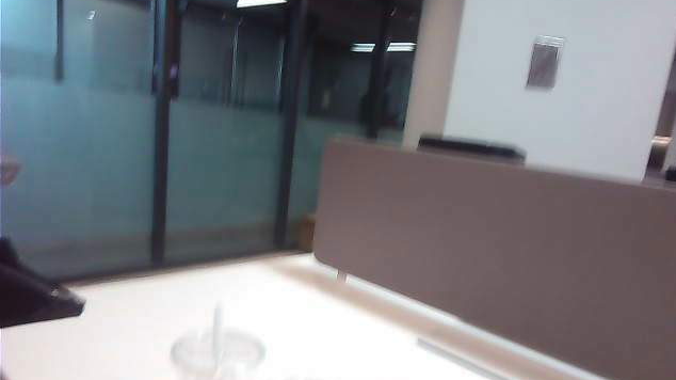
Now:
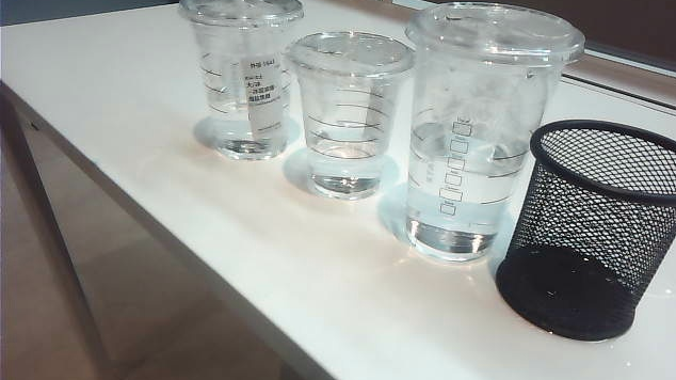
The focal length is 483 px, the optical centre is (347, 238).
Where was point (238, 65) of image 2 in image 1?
out of view
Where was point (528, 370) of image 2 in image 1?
out of view
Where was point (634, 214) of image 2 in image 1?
out of view
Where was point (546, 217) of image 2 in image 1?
out of view
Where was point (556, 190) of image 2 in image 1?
out of view
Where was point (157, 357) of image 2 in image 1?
out of view
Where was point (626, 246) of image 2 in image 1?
out of view
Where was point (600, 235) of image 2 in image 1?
out of view
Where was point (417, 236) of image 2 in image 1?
out of view
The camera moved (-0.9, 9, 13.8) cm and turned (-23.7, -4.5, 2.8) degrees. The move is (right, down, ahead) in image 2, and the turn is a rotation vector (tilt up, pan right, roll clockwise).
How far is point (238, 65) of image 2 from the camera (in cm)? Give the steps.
In image 1: out of view, so can't triangulate
Estimated depth ~ 38.2 cm
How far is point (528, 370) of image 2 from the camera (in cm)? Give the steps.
In image 1: out of view, so can't triangulate
Estimated depth ~ 26.3 cm
